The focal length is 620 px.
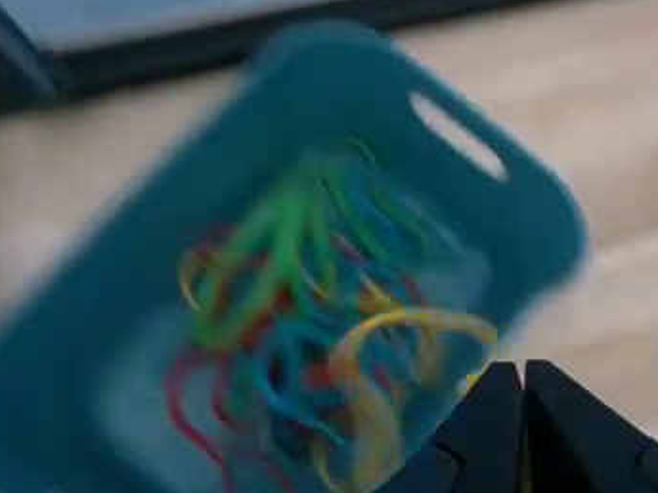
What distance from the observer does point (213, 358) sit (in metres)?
0.278

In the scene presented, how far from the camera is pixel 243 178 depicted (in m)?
0.281

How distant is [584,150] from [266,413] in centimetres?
21.3

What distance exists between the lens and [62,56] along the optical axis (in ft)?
1.007

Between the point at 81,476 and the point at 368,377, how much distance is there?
11.4 cm

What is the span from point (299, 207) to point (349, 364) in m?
0.071

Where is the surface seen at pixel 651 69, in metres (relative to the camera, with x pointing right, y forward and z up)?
(0.186, 0.338, 0.104)

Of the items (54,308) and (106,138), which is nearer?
(54,308)

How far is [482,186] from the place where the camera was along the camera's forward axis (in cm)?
26.7

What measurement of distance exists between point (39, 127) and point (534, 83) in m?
0.247

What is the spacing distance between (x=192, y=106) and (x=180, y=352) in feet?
0.395

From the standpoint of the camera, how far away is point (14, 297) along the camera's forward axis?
0.294 meters

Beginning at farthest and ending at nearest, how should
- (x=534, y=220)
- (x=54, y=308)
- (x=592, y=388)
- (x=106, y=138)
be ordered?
(x=106, y=138), (x=592, y=388), (x=534, y=220), (x=54, y=308)

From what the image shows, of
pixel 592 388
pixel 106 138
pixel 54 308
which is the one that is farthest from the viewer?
pixel 106 138

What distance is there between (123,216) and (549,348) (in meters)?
0.199

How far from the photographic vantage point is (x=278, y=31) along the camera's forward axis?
1.043ft

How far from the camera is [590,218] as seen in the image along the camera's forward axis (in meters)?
0.312

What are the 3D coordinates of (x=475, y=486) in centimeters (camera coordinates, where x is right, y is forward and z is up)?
(1.5, 6.0, -2.4)

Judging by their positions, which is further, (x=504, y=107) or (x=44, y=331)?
(x=504, y=107)

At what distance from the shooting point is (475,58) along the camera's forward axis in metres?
0.334

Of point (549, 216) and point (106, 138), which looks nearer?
point (549, 216)

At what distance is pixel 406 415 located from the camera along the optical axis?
0.882 ft

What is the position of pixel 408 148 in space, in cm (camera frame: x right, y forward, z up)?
(3.7, 28.4, 4.5)
